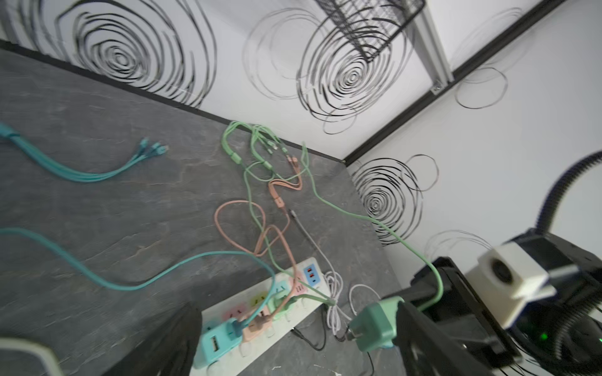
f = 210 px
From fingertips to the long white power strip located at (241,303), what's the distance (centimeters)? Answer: 23.3 cm.
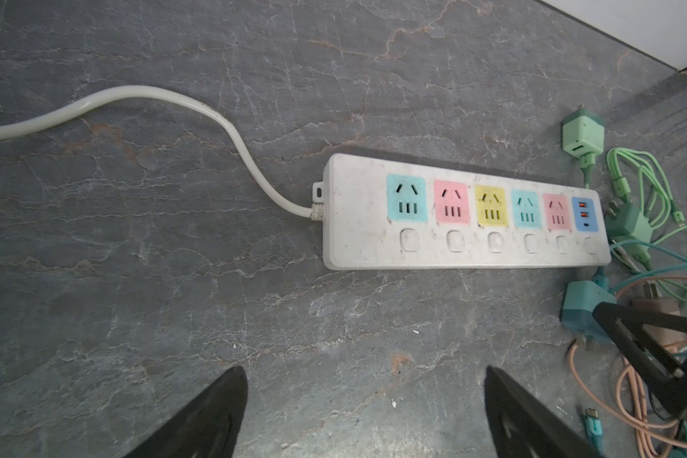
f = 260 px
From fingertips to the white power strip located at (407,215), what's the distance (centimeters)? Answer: 12.3 cm.
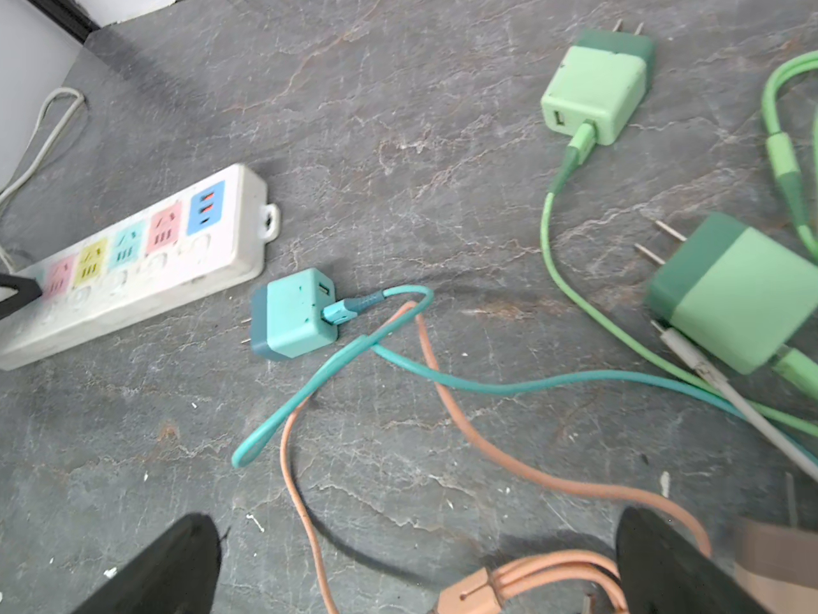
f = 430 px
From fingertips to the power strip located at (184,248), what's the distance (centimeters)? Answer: 27.6 cm.
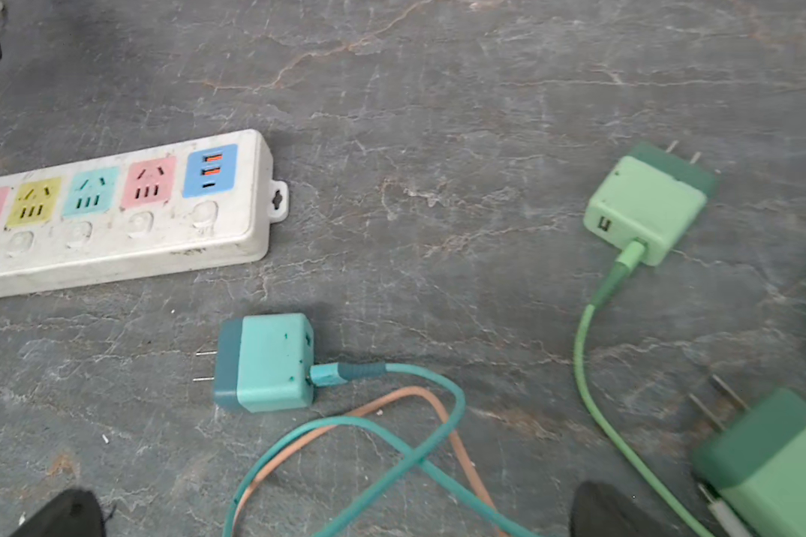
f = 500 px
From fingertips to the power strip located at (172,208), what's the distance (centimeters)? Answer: 23.8 cm.
